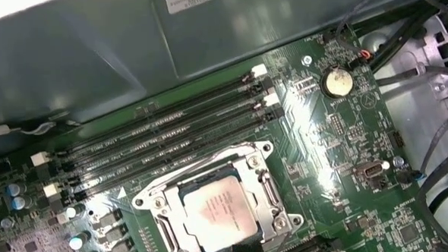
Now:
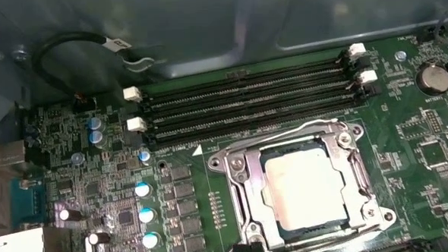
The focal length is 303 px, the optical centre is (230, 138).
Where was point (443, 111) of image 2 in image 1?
[347, 112]
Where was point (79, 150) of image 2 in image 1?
[7, 214]
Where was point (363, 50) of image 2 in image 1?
[264, 71]
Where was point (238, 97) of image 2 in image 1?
[151, 135]
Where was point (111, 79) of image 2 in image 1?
[18, 141]
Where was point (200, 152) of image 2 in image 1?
[123, 194]
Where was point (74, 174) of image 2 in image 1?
[8, 237]
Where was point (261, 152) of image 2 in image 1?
[179, 187]
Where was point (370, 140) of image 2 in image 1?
[280, 154]
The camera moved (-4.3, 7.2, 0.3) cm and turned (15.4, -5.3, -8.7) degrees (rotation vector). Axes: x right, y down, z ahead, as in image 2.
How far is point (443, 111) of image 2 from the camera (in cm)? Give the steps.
In image 1: (347, 112)
Lens distortion: small
Corrected for the turn = (347, 112) rotated by (-15.4, 5.3, 8.7) degrees = (380, 216)
Disparity in y = 216 − 111 = 105 px
Pixels from centre = 216 − 138 = 78 px
Depth = (focal length × move down − pixels from centre × move ahead) / disparity = (303 × 7.2 − 78 × 0.3) / 105 = (2181.6 − 23.4) / 105 = 2158.2 / 105 = 20.6 cm
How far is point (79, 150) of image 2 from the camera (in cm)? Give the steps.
In image 1: (7, 214)
Lens distortion: small
Corrected for the turn = (7, 214) rotated by (-15.4, 5.3, 8.7) degrees = (15, 265)
Disparity in y = 265 − 150 = 115 px
Pixels from centre = 265 − 138 = 127 px
Depth = (focal length × move down − pixels from centre × move ahead) / disparity = (303 × 7.2 − 127 × 0.3) / 115 = (2181.6 − 38.1) / 115 = 2143.5 / 115 = 18.6 cm
